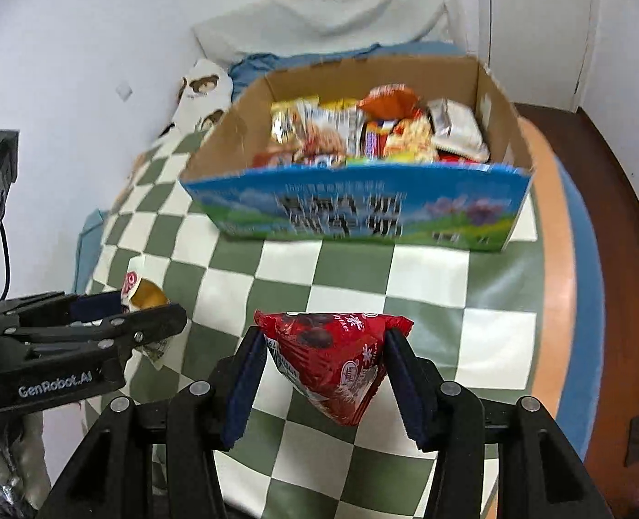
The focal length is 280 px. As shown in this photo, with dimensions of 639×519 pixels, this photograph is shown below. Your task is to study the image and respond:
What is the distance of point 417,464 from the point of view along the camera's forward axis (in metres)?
0.201

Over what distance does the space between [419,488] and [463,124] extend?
404mm

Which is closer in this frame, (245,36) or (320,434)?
(320,434)

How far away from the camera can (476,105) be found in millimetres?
301

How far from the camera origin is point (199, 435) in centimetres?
5.9

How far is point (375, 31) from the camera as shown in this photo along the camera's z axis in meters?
1.122

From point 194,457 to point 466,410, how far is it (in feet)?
0.239

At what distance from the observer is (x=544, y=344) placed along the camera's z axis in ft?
0.640

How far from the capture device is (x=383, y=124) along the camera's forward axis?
32.4 centimetres

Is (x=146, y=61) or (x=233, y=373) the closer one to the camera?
(x=233, y=373)

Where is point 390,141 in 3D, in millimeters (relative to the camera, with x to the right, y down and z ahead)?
(82, -138, 305)

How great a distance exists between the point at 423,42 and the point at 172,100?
53.25 inches

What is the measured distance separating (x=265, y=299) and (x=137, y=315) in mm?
201

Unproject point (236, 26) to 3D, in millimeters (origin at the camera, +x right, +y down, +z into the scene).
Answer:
(-485, -1334, 1168)

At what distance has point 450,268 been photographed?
0.836ft

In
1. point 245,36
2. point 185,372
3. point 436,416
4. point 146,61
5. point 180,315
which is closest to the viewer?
point 436,416

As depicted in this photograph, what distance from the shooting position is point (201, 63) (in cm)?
117.1

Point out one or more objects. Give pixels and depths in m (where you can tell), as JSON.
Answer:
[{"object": "door", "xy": [537, 18]}, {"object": "red snack packet", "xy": [331, 362], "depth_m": 0.102}, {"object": "green packet", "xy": [141, 293], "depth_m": 0.133}, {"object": "open cardboard box", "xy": [358, 211], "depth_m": 0.246}]
